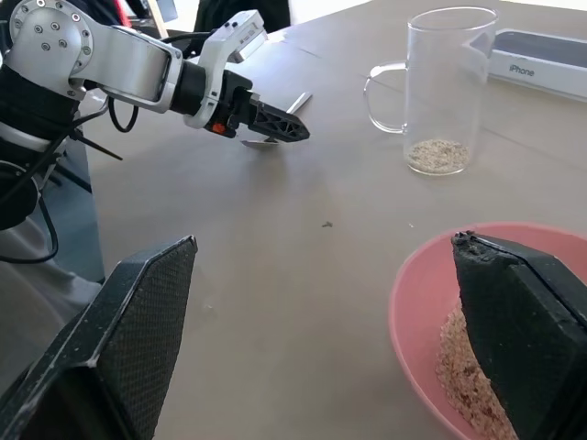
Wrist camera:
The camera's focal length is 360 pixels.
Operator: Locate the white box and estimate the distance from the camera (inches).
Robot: [532, 58], 16.1 inches
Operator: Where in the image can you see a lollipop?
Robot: I don't see a lollipop.
